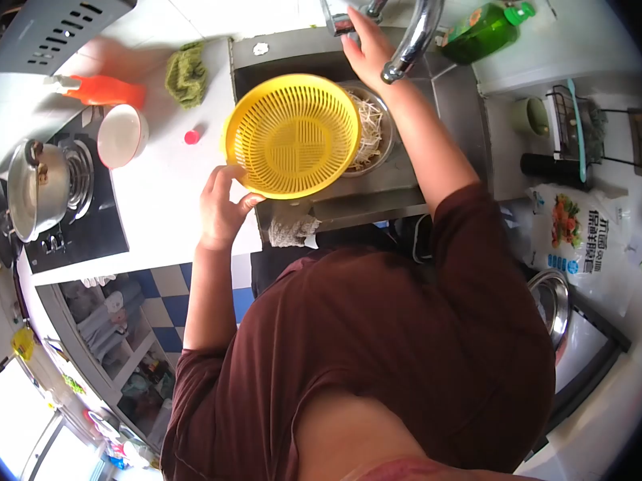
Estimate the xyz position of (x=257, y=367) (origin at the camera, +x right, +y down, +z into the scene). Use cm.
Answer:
(-6.1, 12.4, 21.3)

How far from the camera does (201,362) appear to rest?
28.7cm

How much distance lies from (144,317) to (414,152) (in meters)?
1.807

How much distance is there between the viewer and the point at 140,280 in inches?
47.50

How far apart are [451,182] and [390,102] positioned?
0.138m

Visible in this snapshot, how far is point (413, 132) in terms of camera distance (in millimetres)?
296

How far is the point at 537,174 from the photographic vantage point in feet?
1.656

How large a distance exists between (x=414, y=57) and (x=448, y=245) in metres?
0.229

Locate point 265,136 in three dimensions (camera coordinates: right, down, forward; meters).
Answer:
(-0.095, -0.183, 0.397)

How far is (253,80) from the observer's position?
475 mm

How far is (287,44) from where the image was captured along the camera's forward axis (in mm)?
394

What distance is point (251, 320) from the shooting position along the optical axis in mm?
264

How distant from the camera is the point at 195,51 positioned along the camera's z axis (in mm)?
337

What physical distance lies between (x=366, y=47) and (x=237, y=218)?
31.1cm

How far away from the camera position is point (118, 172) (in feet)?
1.380

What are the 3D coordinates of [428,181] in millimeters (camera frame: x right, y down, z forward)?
(157, -84, 329)
